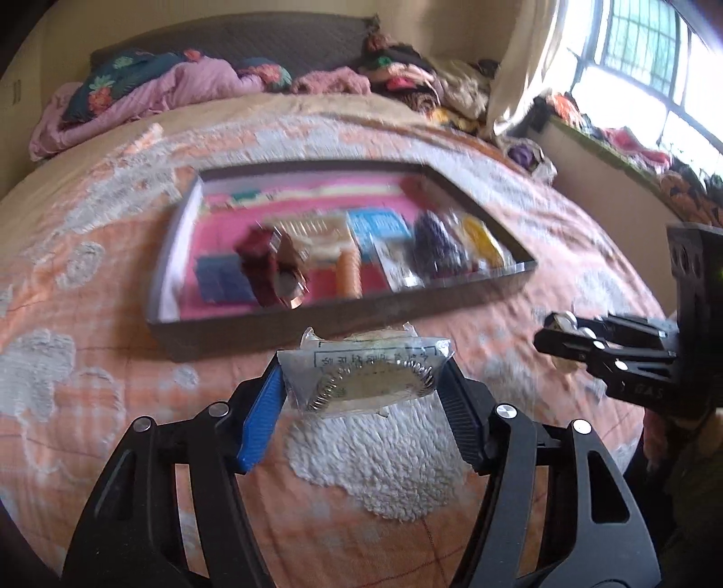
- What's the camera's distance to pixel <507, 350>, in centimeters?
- Somewhere near 19.7 cm.
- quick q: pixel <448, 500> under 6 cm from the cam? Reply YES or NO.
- NO
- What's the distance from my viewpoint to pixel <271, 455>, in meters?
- Depth: 0.122 m.
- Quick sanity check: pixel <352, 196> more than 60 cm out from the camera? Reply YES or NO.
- NO
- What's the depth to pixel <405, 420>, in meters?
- It's 0.150 m away.
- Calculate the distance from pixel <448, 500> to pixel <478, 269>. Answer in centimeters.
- Looks like 18.4 cm.
